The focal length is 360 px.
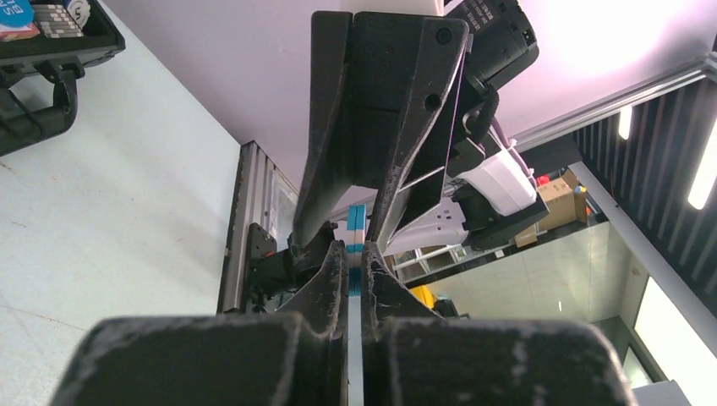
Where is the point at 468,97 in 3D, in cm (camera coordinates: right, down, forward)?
(8.7, -8.6, 29.2)

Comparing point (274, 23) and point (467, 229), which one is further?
point (274, 23)

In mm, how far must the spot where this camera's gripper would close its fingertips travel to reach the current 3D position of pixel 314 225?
28

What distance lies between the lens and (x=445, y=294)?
431.3cm

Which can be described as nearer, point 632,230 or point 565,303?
point 632,230

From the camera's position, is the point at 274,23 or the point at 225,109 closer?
the point at 274,23

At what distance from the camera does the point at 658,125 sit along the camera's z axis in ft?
10.115

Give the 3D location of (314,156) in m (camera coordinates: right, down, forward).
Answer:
(-0.021, -0.022, 0.168)

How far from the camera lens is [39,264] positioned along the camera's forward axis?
0.303m

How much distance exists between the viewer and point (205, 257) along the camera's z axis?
1.620 ft

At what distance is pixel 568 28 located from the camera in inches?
25.57

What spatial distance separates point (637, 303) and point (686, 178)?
1.819 metres

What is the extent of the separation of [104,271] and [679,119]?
12.535 ft

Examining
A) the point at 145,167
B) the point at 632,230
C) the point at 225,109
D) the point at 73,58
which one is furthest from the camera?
the point at 632,230

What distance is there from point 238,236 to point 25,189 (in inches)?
11.34

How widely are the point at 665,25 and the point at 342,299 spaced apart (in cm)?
88.4

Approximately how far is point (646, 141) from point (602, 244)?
124.3 centimetres

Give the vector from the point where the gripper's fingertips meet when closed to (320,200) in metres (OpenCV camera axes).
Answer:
(-0.017, -0.020, 0.018)

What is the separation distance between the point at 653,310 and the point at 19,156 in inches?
198.92

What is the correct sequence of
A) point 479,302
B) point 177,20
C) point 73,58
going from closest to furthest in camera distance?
point 73,58
point 177,20
point 479,302

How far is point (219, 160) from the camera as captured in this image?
24.28 inches

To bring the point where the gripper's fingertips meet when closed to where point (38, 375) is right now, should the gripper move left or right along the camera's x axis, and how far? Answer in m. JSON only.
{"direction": "left", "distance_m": 0.243}

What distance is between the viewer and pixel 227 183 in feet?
2.024

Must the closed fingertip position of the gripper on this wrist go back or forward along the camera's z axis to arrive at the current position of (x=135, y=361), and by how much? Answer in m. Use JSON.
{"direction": "back", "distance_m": 0.118}

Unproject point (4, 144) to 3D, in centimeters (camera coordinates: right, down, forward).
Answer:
(-29.3, -4.9, 29.7)

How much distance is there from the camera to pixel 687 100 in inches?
107.88

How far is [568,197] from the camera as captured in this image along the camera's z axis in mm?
3890
